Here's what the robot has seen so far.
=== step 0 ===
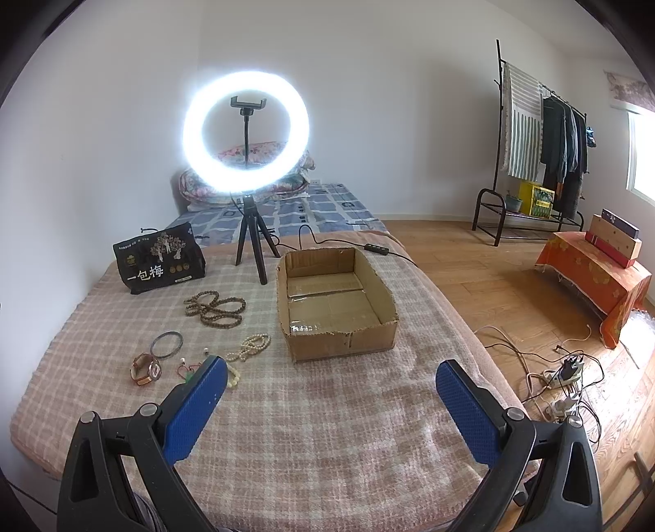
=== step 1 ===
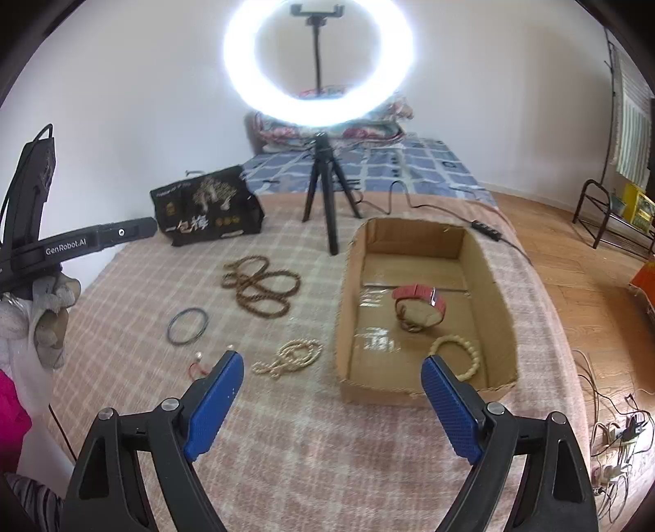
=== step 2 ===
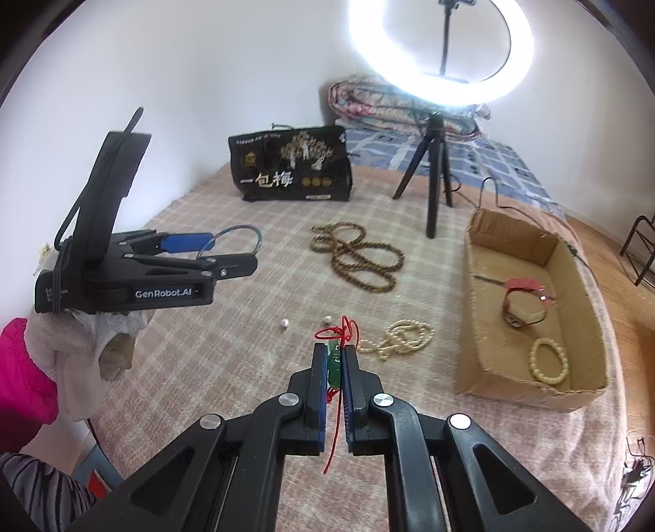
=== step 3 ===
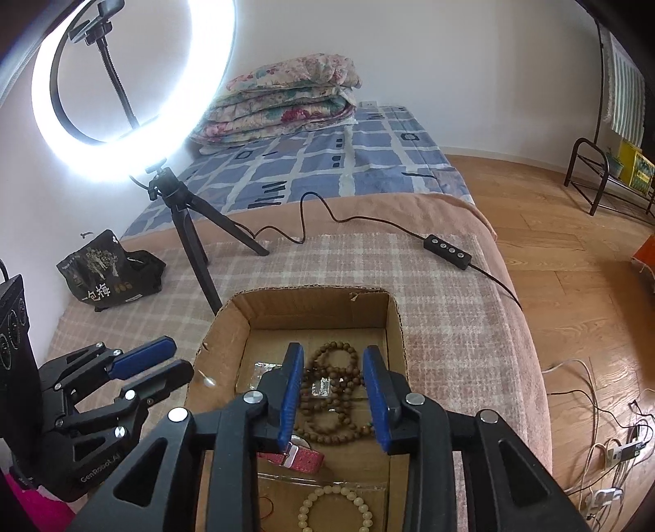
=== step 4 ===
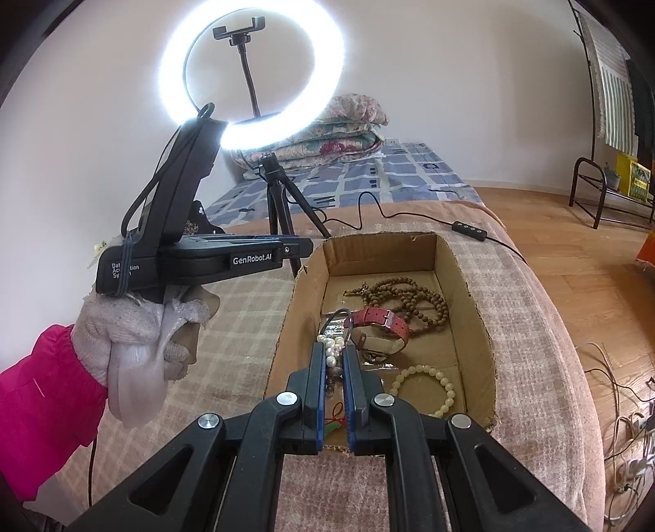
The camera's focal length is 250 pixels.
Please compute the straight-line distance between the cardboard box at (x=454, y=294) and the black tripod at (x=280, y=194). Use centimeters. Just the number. 28.5
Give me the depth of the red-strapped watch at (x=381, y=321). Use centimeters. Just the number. 21.8
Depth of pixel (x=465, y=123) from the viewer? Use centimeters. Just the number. 117.5
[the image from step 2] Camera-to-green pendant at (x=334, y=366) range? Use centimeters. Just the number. 11.0
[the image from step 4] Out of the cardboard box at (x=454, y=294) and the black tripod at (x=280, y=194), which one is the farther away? black tripod
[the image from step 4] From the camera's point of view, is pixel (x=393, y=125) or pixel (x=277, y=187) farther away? pixel (x=393, y=125)
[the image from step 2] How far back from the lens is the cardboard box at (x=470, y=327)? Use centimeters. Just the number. 18.8
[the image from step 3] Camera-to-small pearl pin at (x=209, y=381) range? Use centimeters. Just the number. 20.4
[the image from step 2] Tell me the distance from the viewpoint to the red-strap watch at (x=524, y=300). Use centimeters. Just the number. 25.8
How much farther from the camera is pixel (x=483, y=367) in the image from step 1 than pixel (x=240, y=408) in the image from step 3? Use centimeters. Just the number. 15.9
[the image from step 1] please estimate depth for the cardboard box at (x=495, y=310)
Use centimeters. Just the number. 23.8
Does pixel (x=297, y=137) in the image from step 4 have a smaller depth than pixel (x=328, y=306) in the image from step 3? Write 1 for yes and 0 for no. 0
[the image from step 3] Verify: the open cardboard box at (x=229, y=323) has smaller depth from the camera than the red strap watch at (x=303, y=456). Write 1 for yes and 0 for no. 0
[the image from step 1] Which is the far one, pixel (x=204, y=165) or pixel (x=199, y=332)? pixel (x=204, y=165)
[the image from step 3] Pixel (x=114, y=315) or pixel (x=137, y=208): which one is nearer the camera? pixel (x=114, y=315)
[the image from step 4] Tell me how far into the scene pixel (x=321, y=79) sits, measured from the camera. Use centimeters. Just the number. 24.4
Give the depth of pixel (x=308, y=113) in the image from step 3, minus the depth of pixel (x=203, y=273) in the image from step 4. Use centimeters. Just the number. 68.9
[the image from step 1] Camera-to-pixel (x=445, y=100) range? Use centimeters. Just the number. 112.7
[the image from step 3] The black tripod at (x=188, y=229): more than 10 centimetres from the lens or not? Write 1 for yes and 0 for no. 1
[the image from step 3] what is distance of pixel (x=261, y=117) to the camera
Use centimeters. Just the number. 82.3
